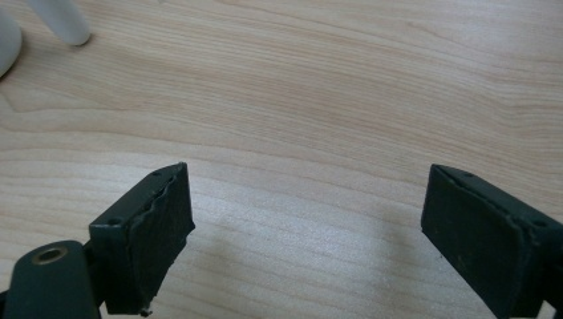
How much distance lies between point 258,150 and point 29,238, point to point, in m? 0.100
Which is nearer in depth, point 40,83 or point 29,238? point 29,238
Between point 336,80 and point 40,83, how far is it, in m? 0.160
